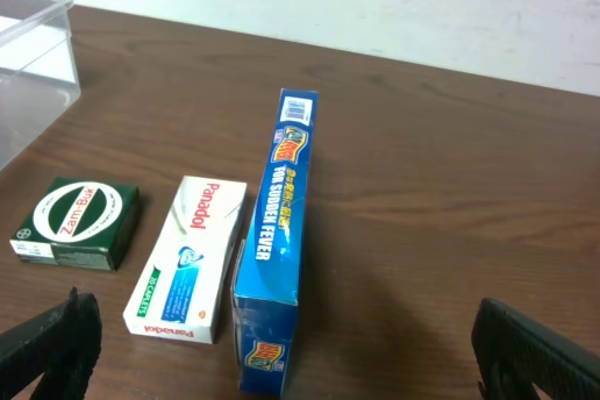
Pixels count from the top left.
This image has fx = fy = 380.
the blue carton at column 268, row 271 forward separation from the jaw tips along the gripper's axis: 0.055 meters
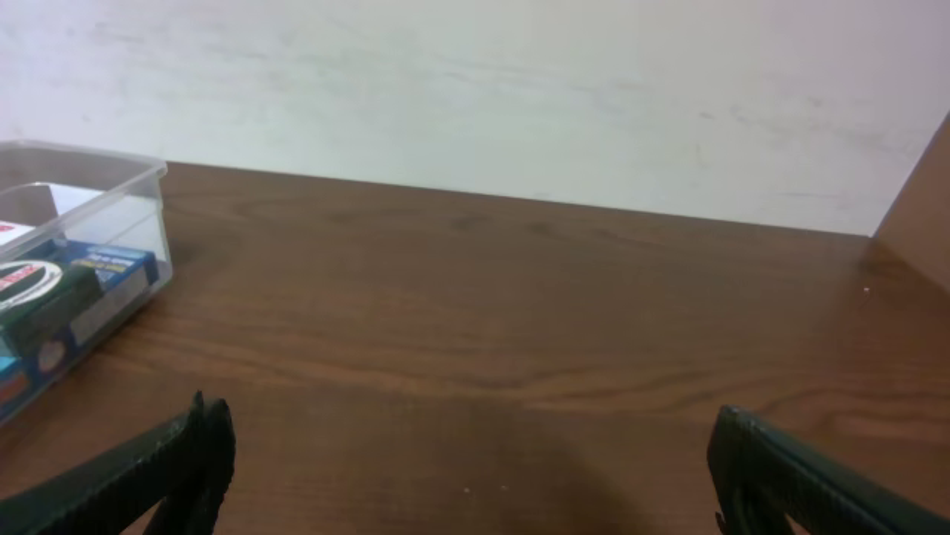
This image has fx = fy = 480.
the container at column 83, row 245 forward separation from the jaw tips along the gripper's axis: 0.214 meters
